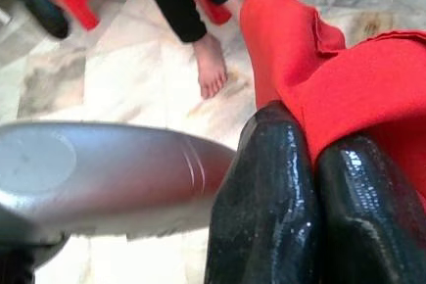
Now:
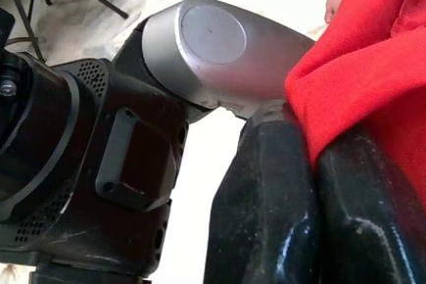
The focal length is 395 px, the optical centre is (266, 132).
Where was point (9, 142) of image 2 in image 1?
out of view
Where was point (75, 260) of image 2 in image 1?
out of view
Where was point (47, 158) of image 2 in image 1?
out of view
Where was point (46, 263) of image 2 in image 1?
out of view
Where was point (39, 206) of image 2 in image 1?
out of view
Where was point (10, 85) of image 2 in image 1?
out of view
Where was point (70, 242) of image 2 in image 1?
out of view
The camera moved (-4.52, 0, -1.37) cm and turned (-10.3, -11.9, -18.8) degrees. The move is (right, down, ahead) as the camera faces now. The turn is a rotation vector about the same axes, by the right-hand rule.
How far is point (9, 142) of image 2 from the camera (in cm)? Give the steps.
Match in image 1: out of view, so can't triangulate
Depth ≈ 16.3 cm
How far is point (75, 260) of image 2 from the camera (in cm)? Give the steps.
Match in image 1: out of view, so can't triangulate
Depth ≈ 20.8 cm
